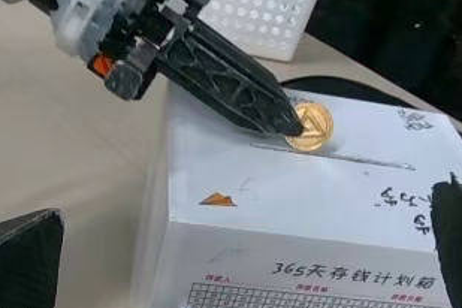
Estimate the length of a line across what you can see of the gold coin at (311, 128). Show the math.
Physical size ≈ 2.4 cm
Endpoints: (306, 151), (317, 103)
Size in the image = √((317 - 306)² + (151 - 103)²) = 49 px
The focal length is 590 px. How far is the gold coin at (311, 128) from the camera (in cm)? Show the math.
Depth = focal length · physical size / size in the image = 590 · 2.4 / 49 = 28.9 cm
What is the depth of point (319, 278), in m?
0.25
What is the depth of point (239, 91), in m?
0.27
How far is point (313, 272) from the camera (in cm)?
25.1
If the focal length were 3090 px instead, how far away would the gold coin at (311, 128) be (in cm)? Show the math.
Depth = focal length · physical size / size in the image = 3090 · 2.4 / 49 = 151.3 cm
